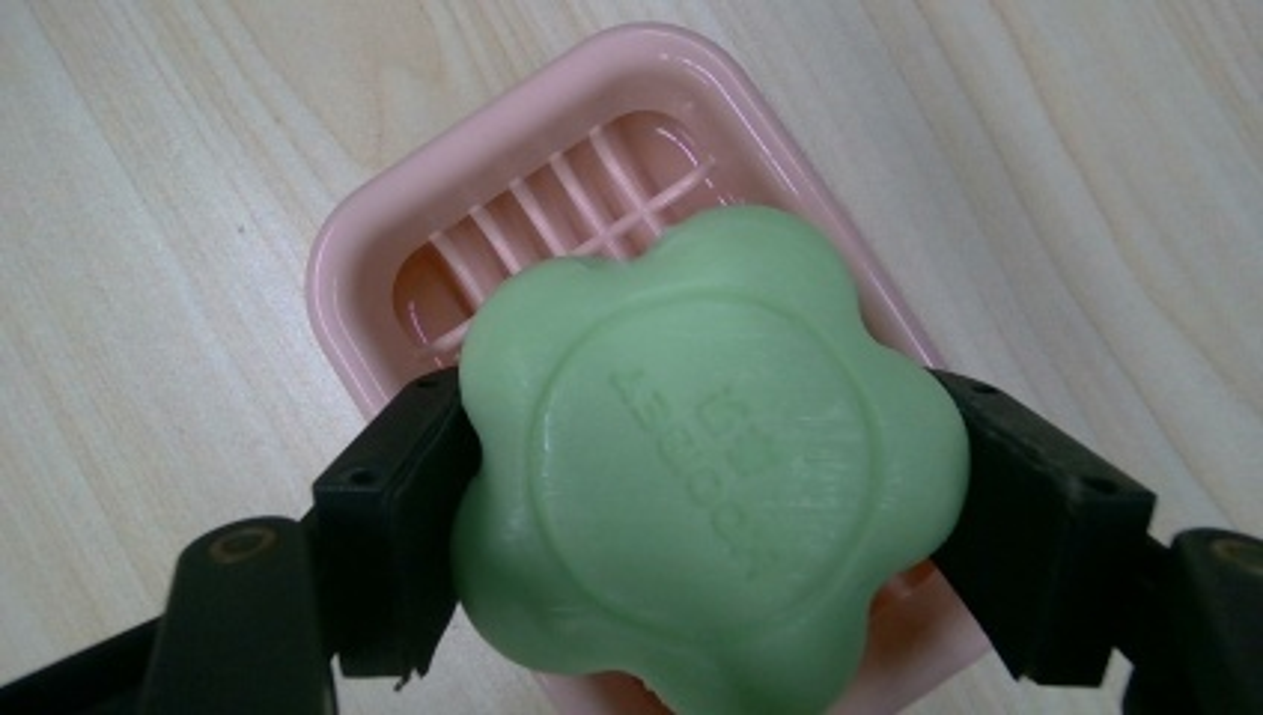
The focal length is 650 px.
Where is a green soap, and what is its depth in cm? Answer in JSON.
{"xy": [725, 451], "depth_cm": 6.9}
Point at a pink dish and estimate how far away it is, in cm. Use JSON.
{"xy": [638, 138], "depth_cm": 11.9}
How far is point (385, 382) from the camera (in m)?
0.107
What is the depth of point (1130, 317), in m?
0.137
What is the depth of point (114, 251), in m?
0.141
